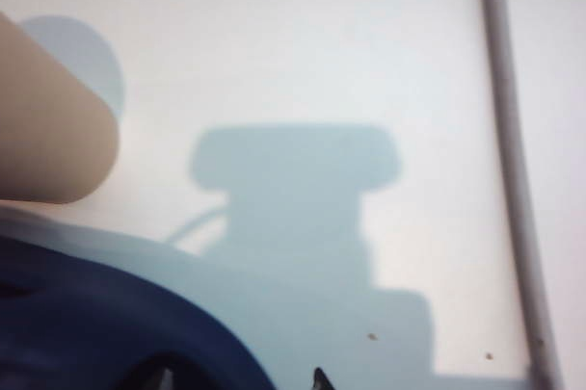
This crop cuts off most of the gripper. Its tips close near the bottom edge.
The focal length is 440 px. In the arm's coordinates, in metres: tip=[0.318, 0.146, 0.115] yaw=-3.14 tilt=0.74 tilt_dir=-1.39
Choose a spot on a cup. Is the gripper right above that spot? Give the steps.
Cup: at (38, 122)
Going straight down, the gripper lands at: (296, 337)
Gap right in the image ≈ -0.066 m
Gap up in the image ≈ 0.065 m
Image right, in the arm's axes = (cos(yaw), sin(yaw)) = (cos(-3.14), sin(-3.14)) = (-1.000, -0.002)
Image up, in the arm's axes = (-sin(yaw), cos(yaw)) = (0.002, -1.000)
Move = gap right × image right + gap up × image up = -0.066 × (-1.000, -0.002) + 0.065 × (0.002, -1.000) = (0.066, -0.065) m
New position = tip + move = (0.318, 0.146) + (0.066, -0.065) = (0.384, 0.081) m
Distance to move = √(0.066² + (-0.065)²) = 0.093 m
Lined up (within 0.02 m)? 0.093 ≥ 0.02, so no
